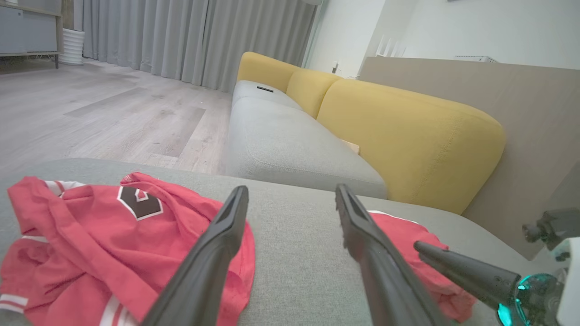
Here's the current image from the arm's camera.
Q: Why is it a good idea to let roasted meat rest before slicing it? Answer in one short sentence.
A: Resting helps the meat hold on to its juices when it is cut.
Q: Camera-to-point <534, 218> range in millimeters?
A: 678 mm
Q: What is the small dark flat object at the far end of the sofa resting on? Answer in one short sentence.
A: It is resting on the grey sofa seat.
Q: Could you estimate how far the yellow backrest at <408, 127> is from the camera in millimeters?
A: 853 mm
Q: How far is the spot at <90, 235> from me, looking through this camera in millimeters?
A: 180 mm
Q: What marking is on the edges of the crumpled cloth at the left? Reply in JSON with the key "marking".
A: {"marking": "white stripes"}
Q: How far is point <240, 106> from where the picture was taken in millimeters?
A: 1288 mm
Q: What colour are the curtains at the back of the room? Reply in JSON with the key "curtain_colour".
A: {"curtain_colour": "grey"}
